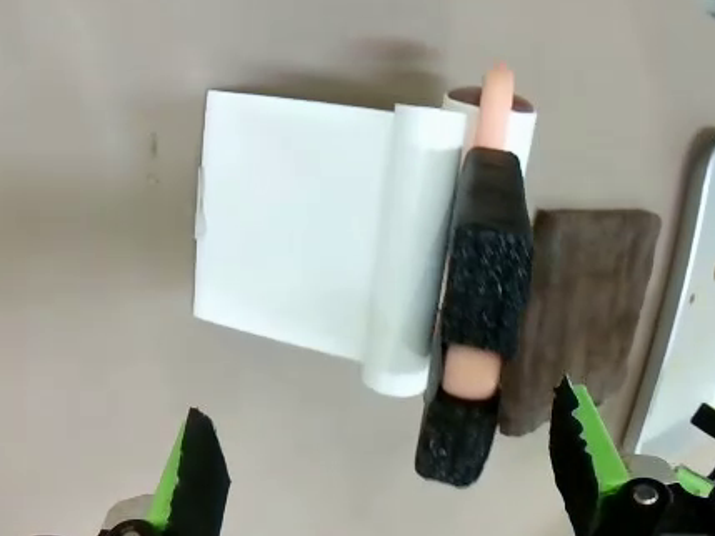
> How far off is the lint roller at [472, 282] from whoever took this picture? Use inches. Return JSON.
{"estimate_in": 5.6}
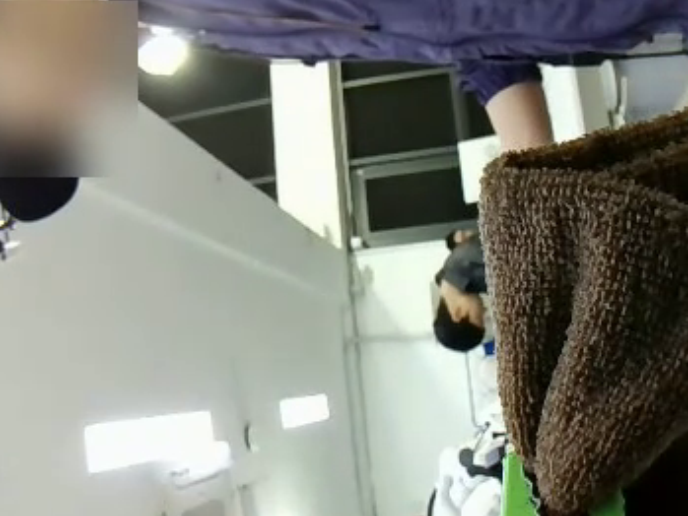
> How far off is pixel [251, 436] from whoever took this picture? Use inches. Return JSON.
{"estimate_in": 150.8}
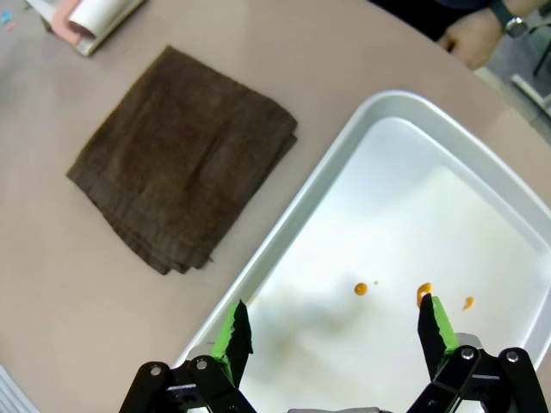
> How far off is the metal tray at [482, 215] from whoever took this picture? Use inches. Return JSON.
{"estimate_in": 9.7}
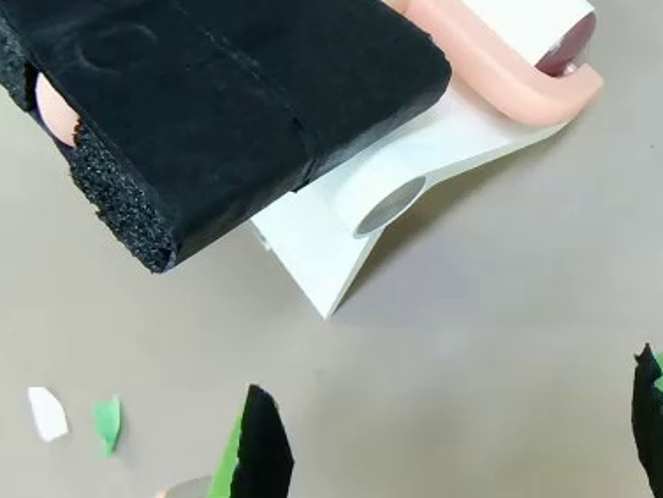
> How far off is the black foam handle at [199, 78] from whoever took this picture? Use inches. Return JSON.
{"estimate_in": 4.7}
